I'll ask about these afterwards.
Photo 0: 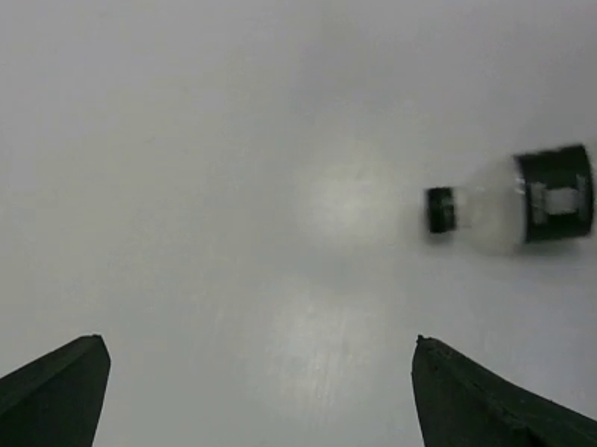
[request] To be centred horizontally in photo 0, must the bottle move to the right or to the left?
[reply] Left.
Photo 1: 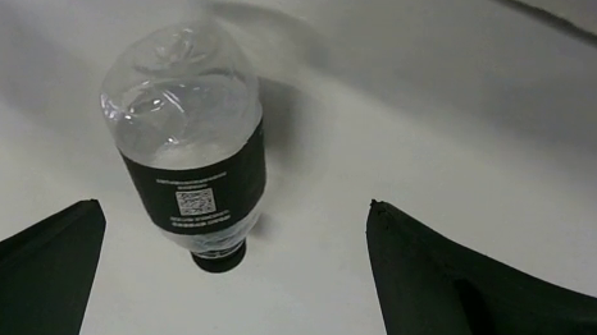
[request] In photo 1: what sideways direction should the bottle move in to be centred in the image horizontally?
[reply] Right.
